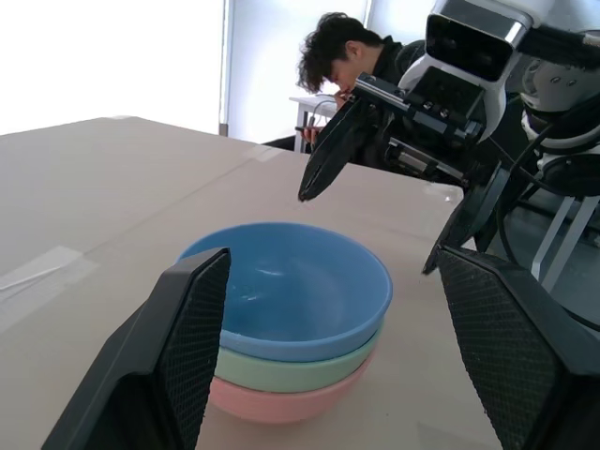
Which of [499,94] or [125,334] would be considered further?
[499,94]

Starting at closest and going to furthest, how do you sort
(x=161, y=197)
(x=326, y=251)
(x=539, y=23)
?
(x=539, y=23) < (x=326, y=251) < (x=161, y=197)

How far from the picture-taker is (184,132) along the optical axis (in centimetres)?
81.8

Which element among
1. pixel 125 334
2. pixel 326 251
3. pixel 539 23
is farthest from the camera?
pixel 326 251

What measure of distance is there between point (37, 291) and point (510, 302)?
0.367 m

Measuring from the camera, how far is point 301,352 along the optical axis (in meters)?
0.177

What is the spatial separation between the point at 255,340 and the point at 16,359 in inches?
7.83

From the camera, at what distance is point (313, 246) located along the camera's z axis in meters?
0.265

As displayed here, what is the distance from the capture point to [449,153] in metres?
0.223

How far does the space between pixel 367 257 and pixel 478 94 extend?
11.4 centimetres

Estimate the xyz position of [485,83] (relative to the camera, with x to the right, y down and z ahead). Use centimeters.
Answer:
(10.2, -8.0, 20.3)

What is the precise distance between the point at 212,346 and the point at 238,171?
1.903 feet

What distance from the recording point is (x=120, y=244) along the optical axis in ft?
1.294

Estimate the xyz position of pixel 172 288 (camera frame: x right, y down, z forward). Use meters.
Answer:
(-0.026, 0.012, 0.074)

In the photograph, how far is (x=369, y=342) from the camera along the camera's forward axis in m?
0.201

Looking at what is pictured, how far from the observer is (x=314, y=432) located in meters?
0.228

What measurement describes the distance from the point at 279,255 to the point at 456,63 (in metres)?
0.168

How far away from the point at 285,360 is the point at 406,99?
158mm

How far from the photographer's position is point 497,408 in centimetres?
7.3

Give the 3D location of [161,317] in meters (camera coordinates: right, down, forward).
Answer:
(-0.025, 0.016, 0.067)

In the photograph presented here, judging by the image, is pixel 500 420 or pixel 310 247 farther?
pixel 310 247

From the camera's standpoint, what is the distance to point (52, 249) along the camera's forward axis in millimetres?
372
